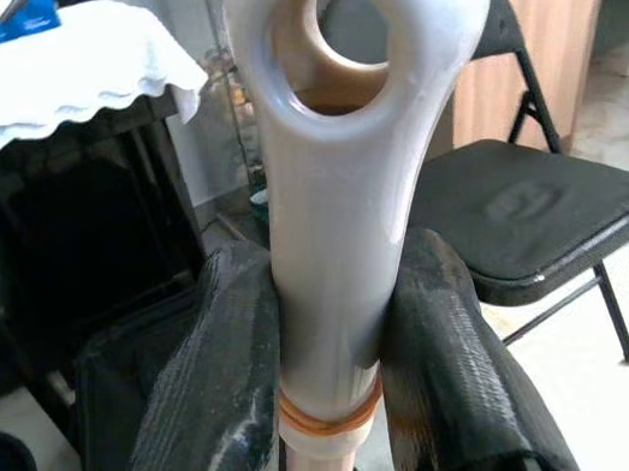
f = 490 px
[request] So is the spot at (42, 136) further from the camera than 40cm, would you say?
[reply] Yes.
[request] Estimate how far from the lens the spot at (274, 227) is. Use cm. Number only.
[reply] 7.7
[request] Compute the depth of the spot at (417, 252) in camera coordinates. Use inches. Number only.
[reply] 3.5
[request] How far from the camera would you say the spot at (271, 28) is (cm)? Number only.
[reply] 6.0
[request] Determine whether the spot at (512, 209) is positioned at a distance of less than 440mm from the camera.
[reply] No.
